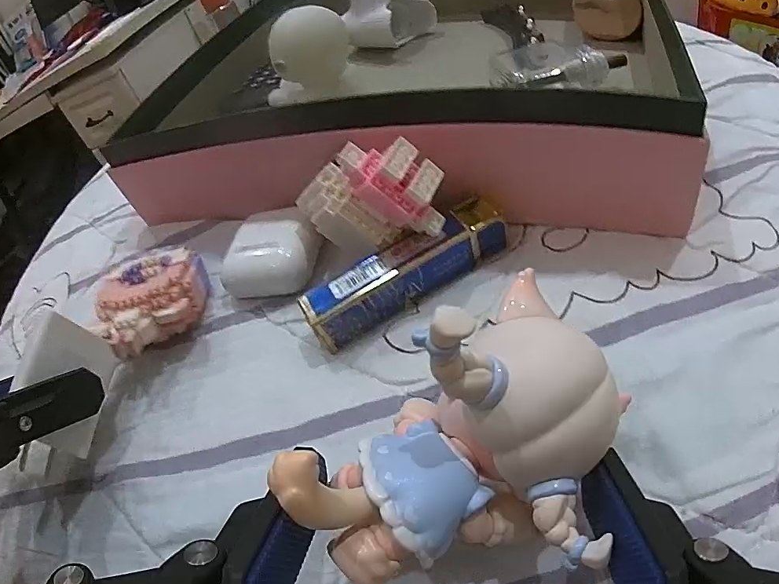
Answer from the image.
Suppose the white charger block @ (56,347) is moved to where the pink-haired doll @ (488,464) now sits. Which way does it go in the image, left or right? right
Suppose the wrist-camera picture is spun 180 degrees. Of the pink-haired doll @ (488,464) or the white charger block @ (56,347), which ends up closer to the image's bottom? the white charger block
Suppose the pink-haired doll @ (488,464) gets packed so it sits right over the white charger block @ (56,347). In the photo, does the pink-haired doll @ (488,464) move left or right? left
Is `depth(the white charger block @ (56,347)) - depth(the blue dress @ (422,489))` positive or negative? positive
